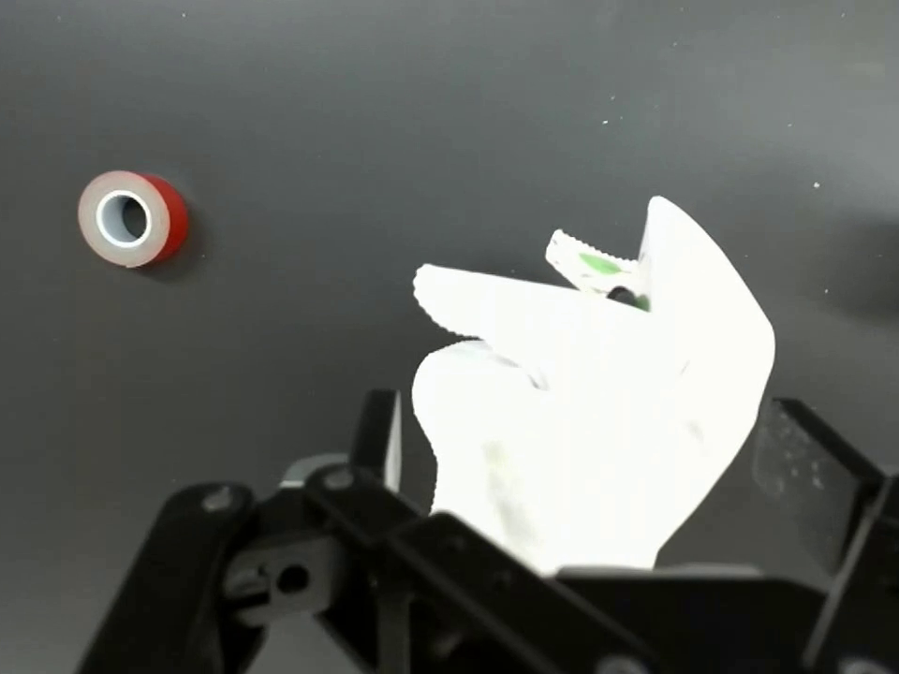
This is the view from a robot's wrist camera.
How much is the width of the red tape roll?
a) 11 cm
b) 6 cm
b)

